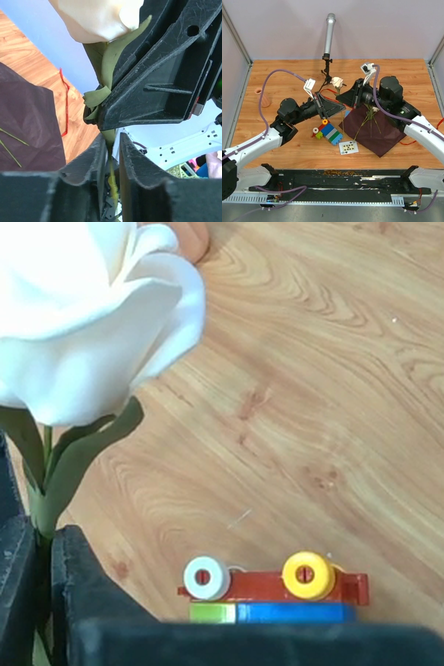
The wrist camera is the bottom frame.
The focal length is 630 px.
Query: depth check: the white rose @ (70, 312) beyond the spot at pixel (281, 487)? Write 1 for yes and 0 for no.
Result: 0
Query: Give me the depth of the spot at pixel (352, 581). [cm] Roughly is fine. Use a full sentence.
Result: The range from the camera to the spot at pixel (352, 581) is 40 cm.
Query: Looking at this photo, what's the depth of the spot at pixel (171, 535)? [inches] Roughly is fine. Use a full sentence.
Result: The depth of the spot at pixel (171, 535) is 20 in.
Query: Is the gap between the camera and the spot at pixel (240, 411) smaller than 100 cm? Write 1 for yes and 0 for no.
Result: 1
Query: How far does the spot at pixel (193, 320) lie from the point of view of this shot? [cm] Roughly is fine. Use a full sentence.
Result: In camera coordinates, the spot at pixel (193, 320) has a depth of 11 cm.
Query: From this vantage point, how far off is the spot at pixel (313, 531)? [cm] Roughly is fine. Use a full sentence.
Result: Measured from the camera, the spot at pixel (313, 531) is 46 cm away.
